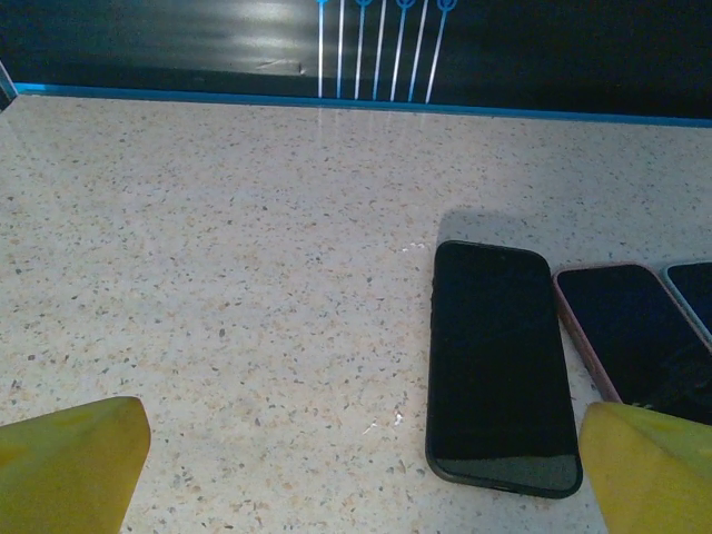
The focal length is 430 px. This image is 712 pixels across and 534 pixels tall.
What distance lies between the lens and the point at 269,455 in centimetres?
20.6

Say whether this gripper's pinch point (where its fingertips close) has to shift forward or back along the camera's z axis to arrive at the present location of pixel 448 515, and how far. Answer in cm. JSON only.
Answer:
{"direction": "forward", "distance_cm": 10.2}

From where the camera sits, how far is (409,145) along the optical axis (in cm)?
38.5

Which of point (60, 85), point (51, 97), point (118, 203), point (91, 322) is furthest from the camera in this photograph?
point (60, 85)

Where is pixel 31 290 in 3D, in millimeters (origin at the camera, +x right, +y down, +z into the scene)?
(-195, 15, 258)

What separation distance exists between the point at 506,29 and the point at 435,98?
0.090 metres

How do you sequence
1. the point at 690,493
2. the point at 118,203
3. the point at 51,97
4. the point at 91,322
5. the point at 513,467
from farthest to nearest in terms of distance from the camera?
the point at 51,97, the point at 118,203, the point at 91,322, the point at 513,467, the point at 690,493

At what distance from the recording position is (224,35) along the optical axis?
0.404 meters

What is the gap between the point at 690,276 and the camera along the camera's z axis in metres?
0.289

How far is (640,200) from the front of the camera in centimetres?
35.3

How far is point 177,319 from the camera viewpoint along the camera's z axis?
252 millimetres

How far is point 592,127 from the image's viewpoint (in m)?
0.425

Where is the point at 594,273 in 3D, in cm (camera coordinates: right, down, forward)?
(15.7, 0.4, 28.3)

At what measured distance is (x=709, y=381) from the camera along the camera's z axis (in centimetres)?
23.6

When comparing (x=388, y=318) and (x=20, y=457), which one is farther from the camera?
(x=388, y=318)

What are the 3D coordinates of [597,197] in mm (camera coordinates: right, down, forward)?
(198, -57, 352)

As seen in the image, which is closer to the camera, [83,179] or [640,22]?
[83,179]

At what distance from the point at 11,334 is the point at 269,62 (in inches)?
12.61

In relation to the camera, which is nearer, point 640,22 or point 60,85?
point 640,22

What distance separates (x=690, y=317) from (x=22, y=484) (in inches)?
13.03

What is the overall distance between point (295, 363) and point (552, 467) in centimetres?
13.7

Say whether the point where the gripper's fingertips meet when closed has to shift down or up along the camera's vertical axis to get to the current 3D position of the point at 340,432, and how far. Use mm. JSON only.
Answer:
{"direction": "down", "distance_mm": 48}

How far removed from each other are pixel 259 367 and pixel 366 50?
12.86 inches

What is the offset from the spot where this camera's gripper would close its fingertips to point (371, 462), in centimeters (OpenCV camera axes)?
(0.6, 6.0, 11.4)

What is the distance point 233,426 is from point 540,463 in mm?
149

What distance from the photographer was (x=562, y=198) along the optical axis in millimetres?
348

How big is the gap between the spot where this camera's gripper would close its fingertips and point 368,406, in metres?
0.138
